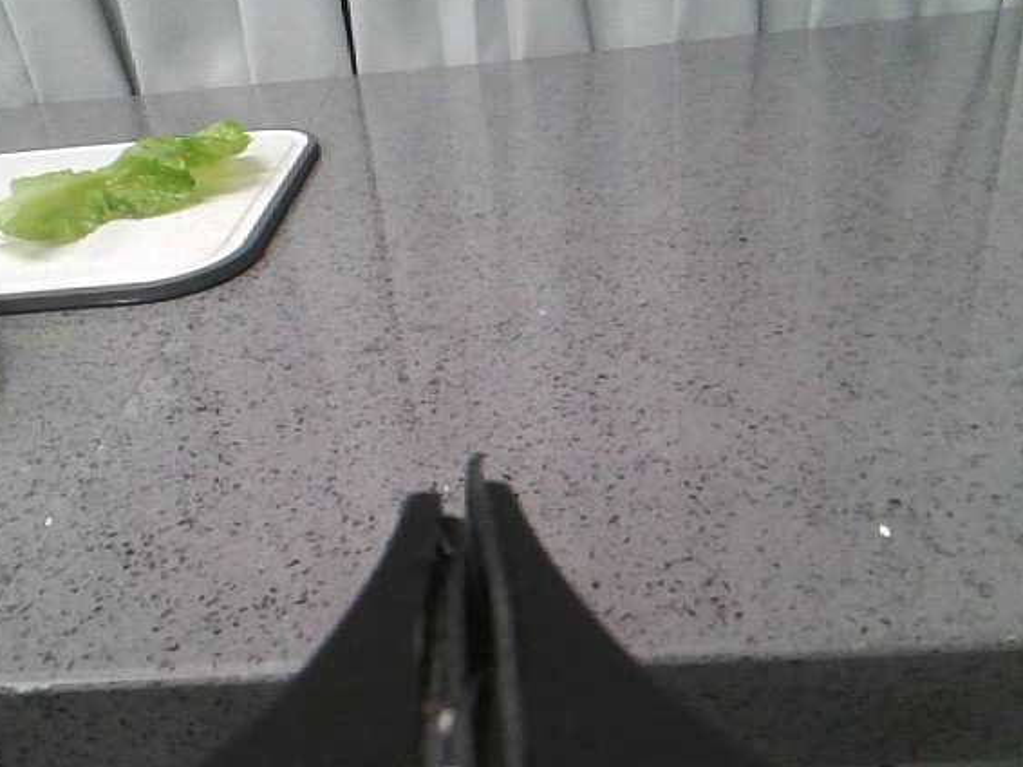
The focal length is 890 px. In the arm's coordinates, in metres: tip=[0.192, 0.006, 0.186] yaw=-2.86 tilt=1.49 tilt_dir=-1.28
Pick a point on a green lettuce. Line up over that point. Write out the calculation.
Green lettuce: pixel (116, 183)
Where the gripper would land: below the picture
Gap right in the picture ~ -0.187 m
Gap up in the picture ~ 0.369 m
Picture right, in the arm's axes = (cos(yaw), sin(yaw)) = (cos(-2.86), sin(-2.86)) = (-0.961, -0.278)
Picture up, in the arm's axes = (-sin(yaw), cos(yaw)) = (0.278, -0.961)
Move = gap right * picture right + gap up * picture up = -0.187 * (-0.961, -0.278) + 0.369 * (0.278, -0.961) = (0.282, -0.303) m
Goal = tip + move = (0.192, 0.006) + (0.282, -0.303) = (0.474, -0.297) m
Distance to move = sqrt(0.282**2 + (-0.303)**2) = 0.414 m
Already lined up (within 0.02 m)? 0.414 >= 0.02, so no
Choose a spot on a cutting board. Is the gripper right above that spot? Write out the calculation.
Cutting board: pixel (145, 254)
Where the gripper would land: below the picture
Gap right in the picture ~ -0.155 m
Gap up in the picture ~ 0.302 m
Picture right, in the arm's axes = (cos(yaw), sin(yaw)) = (cos(-2.86), sin(-2.86)) = (-0.961, -0.278)
Picture up, in the arm's axes = (-sin(yaw), cos(yaw)) = (0.278, -0.961)
Move = gap right * picture right + gap up * picture up = -0.155 * (-0.961, -0.278) + 0.302 * (0.278, -0.961) = (0.233, -0.247) m
Goal = tip + move = (0.192, 0.006) + (0.233, -0.247) = (0.425, -0.241) m
Distance to move = sqrt(0.233**2 + (-0.247)**2) = 0.340 m
Lined up (within 0.02 m)? 0.340 >= 0.02, so no
